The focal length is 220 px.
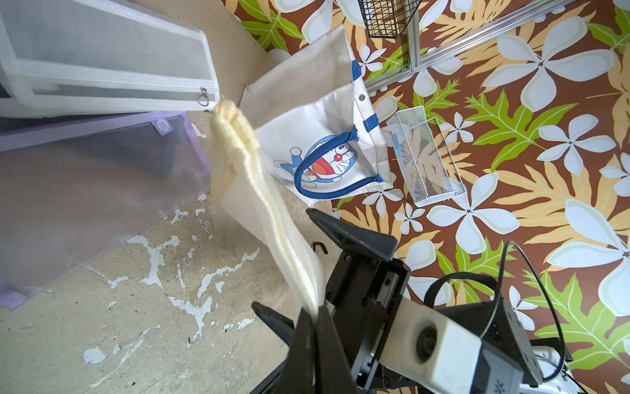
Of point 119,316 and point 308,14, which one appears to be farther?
point 308,14

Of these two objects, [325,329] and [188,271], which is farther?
[188,271]

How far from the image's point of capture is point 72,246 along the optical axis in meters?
0.20

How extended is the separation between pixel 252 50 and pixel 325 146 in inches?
13.89

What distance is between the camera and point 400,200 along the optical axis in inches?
30.17

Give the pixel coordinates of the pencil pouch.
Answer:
(272, 218)

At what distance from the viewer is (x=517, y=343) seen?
0.549 feet

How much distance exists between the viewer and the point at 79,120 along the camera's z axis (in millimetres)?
220

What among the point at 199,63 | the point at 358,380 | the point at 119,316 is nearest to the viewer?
the point at 358,380

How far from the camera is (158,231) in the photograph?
10.44 inches

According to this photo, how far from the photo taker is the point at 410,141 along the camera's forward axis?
2.544 ft

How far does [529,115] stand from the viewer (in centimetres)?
63.2

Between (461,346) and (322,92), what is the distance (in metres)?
0.34

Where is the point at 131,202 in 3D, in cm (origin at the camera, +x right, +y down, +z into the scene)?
(-20.4, 0.8, 24.7)

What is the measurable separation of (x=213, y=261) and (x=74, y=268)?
0.480ft

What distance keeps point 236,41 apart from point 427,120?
2.043 feet

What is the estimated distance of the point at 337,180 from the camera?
0.52 m

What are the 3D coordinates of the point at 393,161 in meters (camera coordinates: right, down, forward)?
(0.289, -0.113, 0.795)
